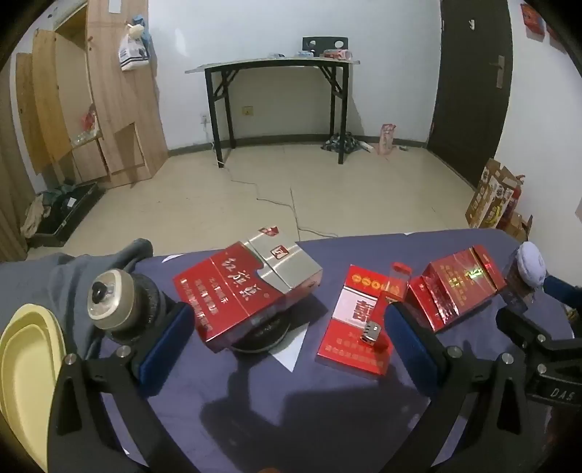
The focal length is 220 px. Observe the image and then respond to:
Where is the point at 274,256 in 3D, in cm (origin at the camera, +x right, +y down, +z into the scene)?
(-1.0, 1.2, 16.3)

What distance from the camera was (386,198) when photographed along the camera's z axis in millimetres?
1264

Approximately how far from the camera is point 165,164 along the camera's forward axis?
1.735m

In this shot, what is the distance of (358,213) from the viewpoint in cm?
114.5

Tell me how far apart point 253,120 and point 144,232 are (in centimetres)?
129.9

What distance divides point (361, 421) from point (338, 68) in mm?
2094

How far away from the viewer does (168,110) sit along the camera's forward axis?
1.560 metres

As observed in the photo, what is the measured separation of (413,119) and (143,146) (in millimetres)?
2446

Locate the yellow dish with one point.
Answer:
(26, 368)

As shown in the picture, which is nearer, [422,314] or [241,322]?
[241,322]

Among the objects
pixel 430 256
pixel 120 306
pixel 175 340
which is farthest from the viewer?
pixel 430 256

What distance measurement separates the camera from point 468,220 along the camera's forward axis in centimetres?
110.3

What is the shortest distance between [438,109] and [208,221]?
230.4cm

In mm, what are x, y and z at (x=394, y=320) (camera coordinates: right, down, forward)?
(49, 37, 92)

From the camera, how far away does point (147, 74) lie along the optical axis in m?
1.188

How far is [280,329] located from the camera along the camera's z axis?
0.599 ft

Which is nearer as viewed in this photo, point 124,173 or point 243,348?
point 243,348

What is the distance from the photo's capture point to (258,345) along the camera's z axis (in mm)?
176
